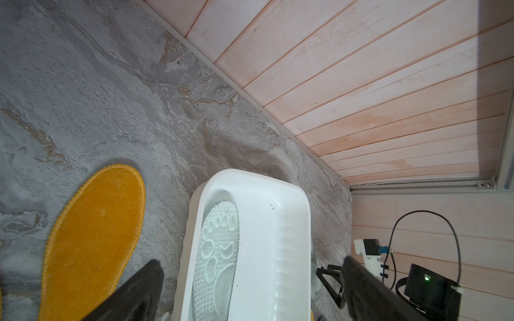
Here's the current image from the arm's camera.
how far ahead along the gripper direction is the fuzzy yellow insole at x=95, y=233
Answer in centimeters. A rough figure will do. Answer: approx. 8 cm
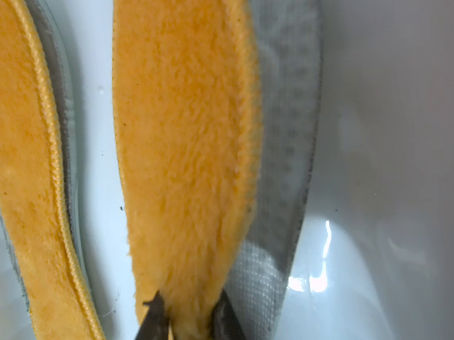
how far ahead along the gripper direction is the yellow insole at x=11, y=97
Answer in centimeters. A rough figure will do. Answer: approx. 7 cm
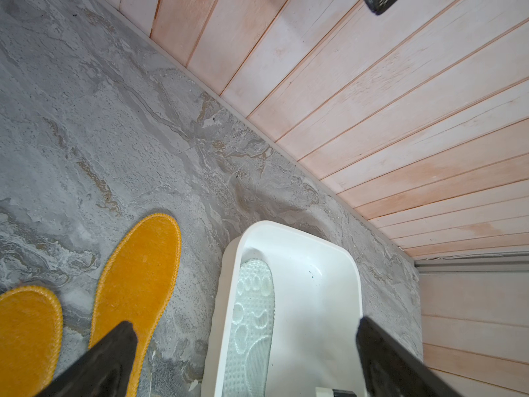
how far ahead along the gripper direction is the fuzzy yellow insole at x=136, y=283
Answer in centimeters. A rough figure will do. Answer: approx. 12 cm
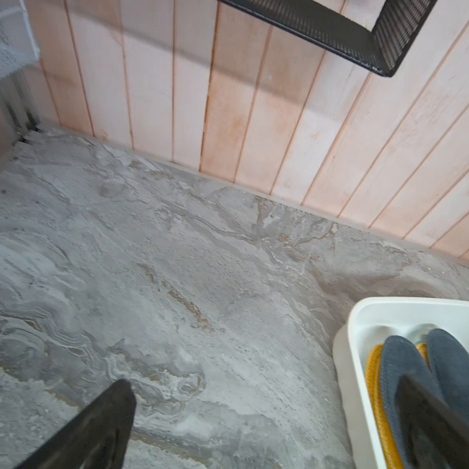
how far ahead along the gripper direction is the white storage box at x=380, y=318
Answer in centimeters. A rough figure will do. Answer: approx. 20 cm
